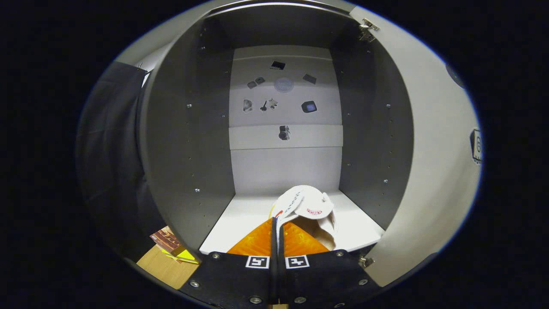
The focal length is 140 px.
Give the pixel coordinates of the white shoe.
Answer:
[306, 210]

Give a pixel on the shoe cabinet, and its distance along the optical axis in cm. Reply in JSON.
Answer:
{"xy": [189, 141], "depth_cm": 19.2}

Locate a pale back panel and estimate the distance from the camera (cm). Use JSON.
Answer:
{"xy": [285, 163], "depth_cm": 41.4}

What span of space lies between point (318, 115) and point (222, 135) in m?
0.279

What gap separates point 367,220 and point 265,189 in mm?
311

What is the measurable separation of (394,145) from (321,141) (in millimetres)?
237

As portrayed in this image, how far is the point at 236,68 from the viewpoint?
1.129 ft

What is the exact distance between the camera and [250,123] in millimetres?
387

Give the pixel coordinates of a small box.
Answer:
(169,244)

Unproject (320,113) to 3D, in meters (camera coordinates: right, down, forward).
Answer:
(0.123, -0.159, 0.386)

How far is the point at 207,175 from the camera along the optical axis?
0.257m

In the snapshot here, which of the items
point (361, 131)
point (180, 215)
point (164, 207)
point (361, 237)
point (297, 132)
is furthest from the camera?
point (297, 132)

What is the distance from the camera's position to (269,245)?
0.296 ft

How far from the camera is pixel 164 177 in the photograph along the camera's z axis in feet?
0.431

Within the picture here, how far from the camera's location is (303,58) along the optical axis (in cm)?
34.2

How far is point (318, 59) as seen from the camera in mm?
343

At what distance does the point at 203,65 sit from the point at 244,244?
1.071ft

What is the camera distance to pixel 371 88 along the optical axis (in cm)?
21.1

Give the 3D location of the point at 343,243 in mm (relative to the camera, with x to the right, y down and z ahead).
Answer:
(116, 172, 190)

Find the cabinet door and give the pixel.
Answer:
[429,150]

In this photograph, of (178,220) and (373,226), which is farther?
(373,226)

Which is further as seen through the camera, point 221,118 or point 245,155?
point 245,155
